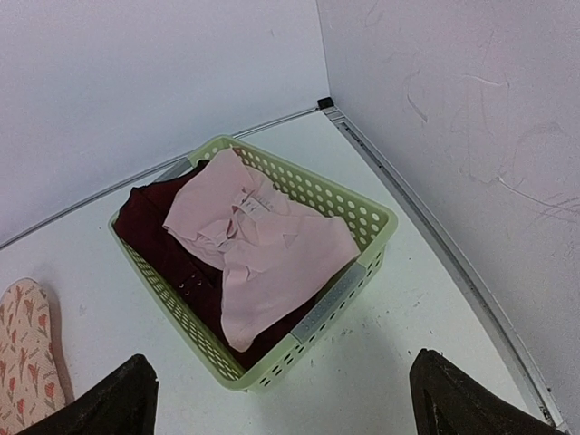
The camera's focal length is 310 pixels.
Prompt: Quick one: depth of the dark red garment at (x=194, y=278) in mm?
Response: roughly 345 mm

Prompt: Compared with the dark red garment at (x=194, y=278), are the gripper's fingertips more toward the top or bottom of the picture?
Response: bottom

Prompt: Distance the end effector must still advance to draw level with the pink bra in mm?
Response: roughly 207 mm

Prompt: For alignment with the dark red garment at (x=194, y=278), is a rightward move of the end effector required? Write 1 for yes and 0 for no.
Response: 0

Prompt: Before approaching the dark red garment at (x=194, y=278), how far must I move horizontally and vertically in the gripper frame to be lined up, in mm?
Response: left 103 mm, down 126 mm

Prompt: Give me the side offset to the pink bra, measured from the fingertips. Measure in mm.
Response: left 7 mm

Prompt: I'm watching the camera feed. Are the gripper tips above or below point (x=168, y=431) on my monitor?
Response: above

